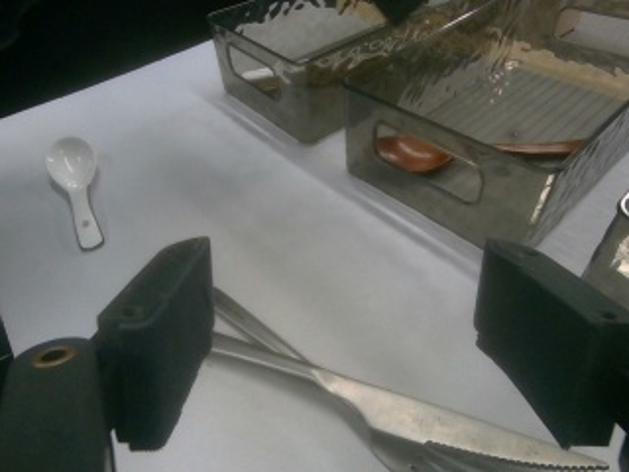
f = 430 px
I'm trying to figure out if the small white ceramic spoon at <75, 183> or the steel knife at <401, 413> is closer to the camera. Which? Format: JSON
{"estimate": "steel knife"}

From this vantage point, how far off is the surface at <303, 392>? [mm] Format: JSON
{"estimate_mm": 224}

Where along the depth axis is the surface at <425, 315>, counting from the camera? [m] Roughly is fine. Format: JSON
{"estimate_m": 0.25}

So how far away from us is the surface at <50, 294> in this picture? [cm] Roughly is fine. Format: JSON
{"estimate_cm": 28}

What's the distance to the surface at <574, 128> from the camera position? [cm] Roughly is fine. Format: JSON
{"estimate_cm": 36}

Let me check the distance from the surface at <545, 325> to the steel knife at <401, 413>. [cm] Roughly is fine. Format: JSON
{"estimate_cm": 13}

